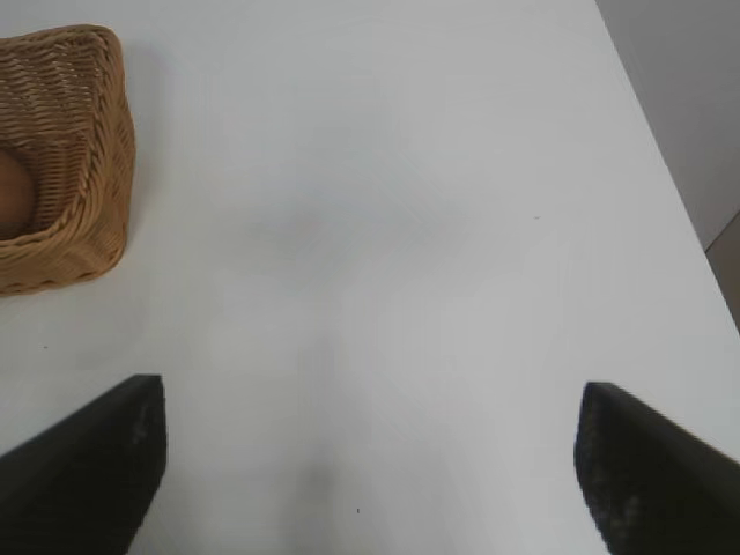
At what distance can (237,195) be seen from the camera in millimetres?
426

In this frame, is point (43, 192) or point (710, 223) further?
point (710, 223)

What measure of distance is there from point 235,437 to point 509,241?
22.2 centimetres

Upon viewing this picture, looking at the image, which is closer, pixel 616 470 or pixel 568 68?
pixel 616 470

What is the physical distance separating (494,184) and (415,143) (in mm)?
68

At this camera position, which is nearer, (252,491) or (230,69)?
(252,491)

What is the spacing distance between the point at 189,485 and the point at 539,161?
0.33 m

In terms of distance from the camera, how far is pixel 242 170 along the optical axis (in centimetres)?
43.7

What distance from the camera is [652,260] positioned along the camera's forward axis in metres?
0.40

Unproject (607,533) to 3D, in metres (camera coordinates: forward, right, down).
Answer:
(0.109, 0.042, 0.049)

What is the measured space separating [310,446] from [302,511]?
0.116 ft

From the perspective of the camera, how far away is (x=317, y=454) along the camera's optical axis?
342 mm

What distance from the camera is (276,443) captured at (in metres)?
0.35

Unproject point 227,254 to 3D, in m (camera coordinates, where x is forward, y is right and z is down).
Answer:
(0.404, -0.105, -0.009)

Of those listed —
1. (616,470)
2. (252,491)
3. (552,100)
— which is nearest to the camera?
(616,470)

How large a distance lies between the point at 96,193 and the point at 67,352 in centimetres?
10.7

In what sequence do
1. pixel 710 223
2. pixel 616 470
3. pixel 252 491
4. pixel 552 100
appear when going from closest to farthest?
pixel 616 470
pixel 252 491
pixel 552 100
pixel 710 223

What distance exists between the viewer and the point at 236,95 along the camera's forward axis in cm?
47.9

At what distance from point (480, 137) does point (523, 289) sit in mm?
135

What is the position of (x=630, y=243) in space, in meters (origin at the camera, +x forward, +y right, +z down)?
(0.406, 0.174, -0.017)

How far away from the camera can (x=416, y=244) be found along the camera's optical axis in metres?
0.41

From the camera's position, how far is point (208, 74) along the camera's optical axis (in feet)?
1.63

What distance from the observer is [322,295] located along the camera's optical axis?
15.38 inches
